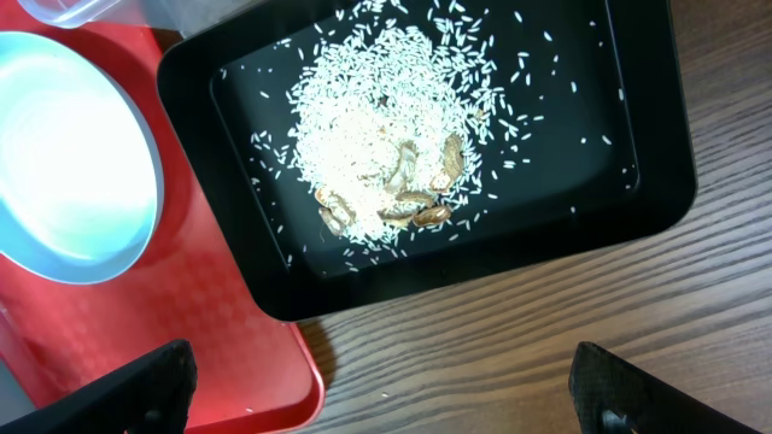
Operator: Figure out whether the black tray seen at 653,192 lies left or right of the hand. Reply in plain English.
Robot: From the hand's current position, the black tray seen at 653,192 is to the right.
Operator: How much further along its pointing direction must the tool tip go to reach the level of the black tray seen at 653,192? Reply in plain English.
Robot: Moving straight along its axis, the tool tip reaches the level of the black tray seen at 653,192 after 5.8in.
